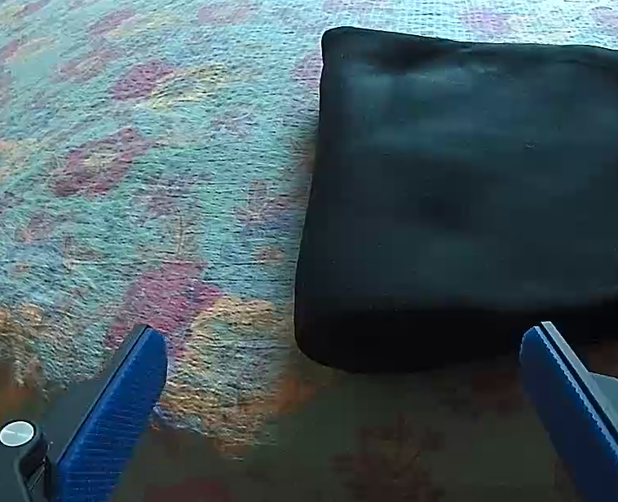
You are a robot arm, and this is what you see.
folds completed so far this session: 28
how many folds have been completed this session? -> 28 folds
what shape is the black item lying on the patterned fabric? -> It's roughly rectangular with rounded edges.
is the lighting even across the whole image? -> No, it's brighter toward the top and darker along the bottom.
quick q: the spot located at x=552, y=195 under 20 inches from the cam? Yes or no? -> yes
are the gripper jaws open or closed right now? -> They're open, with a wide gap between them.
